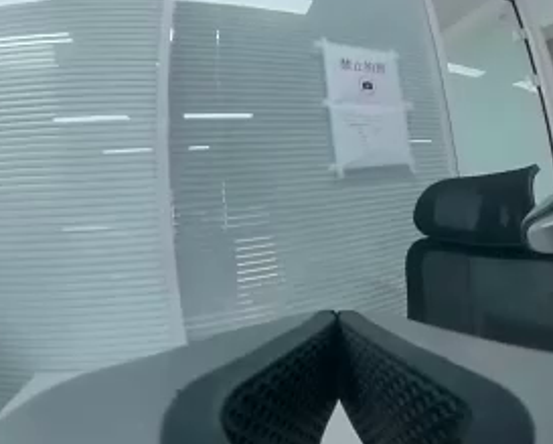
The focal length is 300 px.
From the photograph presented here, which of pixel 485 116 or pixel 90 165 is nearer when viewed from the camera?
pixel 90 165

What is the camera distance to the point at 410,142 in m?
1.02

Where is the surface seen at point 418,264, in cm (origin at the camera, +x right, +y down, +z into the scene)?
(37.2, 12.5, 76.8)

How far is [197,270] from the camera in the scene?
0.86 metres

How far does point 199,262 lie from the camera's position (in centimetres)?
86.6

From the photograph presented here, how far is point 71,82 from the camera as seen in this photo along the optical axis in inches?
29.89

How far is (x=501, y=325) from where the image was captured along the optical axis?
49.7cm

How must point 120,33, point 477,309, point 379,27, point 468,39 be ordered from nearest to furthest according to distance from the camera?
point 477,309 < point 120,33 < point 379,27 < point 468,39

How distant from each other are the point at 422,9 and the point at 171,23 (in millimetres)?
1049

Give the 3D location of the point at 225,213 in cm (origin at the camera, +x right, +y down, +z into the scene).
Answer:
(-14.3, -2.1, 87.8)

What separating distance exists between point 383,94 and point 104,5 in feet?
3.22

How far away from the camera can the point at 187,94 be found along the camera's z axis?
2.740 feet

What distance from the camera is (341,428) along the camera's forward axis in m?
0.49

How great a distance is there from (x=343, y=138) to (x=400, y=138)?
23.3cm

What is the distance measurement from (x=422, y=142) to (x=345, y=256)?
0.52 m

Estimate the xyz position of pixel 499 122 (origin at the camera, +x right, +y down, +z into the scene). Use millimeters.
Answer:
(1085, -458, 1192)

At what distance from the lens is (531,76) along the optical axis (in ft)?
4.18

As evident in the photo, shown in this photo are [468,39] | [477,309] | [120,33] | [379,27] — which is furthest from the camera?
[468,39]

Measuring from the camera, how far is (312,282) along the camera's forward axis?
941mm

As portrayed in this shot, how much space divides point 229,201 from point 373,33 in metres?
0.82

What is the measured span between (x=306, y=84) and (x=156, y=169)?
1.728 ft

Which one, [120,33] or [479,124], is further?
[479,124]

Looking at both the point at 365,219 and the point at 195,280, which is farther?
the point at 365,219
